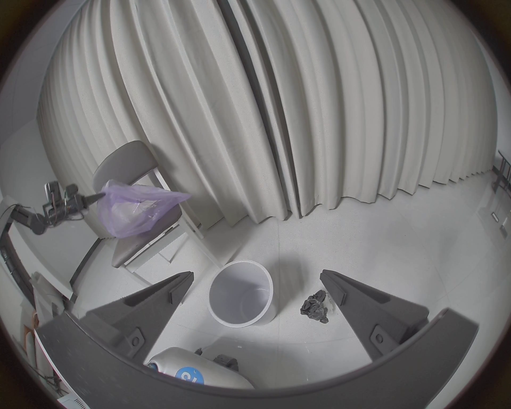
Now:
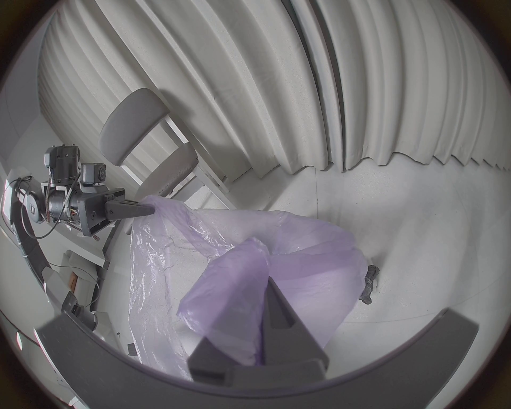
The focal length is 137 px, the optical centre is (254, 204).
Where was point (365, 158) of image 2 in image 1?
[317, 205]
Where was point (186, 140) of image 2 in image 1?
[169, 190]
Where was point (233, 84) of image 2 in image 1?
[211, 150]
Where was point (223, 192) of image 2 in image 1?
[198, 238]
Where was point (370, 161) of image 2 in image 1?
[322, 207]
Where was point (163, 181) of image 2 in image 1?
[151, 227]
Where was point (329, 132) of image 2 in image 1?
[285, 189]
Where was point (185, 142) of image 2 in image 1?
[168, 191]
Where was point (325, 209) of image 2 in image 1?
[285, 251]
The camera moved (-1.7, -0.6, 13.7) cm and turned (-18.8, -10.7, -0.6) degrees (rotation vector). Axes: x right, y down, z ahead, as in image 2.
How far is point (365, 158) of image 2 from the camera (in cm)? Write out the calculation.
Same point in image 1: (317, 205)
Lens distortion: too large to triangulate
Depth by eye ≈ 61.7 cm
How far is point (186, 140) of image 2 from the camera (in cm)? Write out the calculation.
Same point in image 1: (169, 190)
Lens distortion: too large to triangulate
Depth by eye ≈ 62.0 cm
